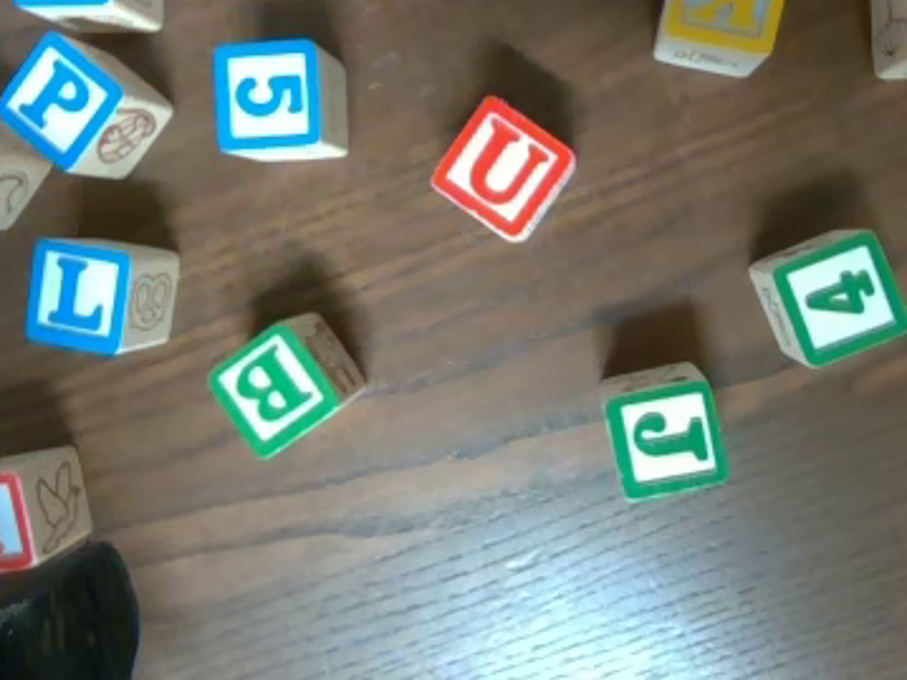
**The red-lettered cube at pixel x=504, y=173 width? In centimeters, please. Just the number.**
3.1

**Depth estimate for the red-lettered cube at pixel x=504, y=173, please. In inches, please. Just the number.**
9.0

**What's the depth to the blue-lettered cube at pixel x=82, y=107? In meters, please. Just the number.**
0.235

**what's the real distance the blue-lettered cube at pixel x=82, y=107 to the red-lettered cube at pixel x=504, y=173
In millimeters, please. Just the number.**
124

